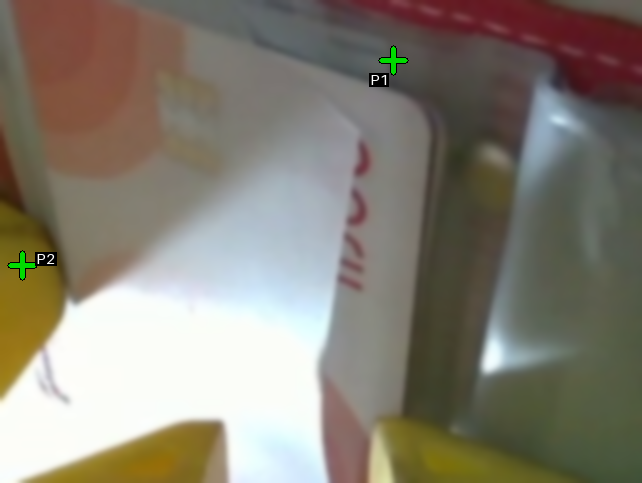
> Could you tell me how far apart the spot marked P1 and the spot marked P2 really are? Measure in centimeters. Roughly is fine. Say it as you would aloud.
Seven centimetres.
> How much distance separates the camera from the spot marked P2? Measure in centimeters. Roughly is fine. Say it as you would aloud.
Eleven centimetres.
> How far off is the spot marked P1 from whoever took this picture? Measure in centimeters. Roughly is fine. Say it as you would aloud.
Seven centimetres.
